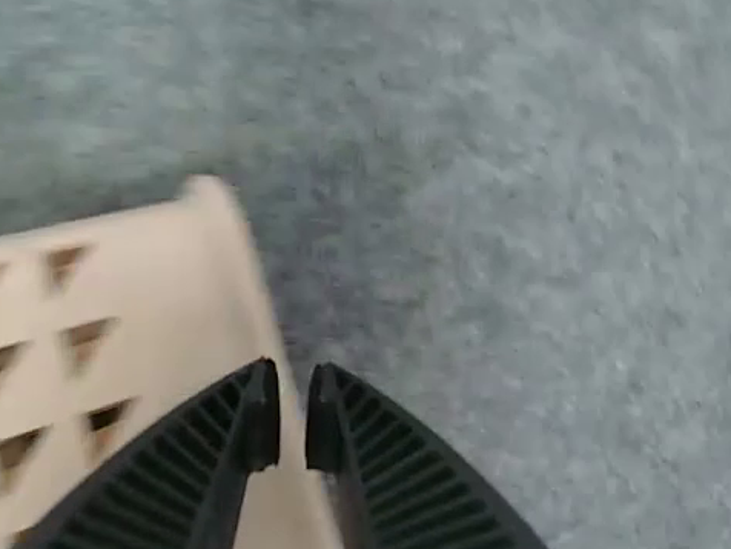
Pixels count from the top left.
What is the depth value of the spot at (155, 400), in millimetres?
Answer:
Approx. 162 mm.
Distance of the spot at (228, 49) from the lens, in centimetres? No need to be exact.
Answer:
Approx. 23 cm.
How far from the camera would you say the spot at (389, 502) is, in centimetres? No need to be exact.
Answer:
Approx. 10 cm.
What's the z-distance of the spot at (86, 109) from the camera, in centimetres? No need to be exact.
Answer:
Approx. 21 cm.
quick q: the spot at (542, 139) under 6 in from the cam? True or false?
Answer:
False.
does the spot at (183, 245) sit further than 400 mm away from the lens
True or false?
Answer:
False.
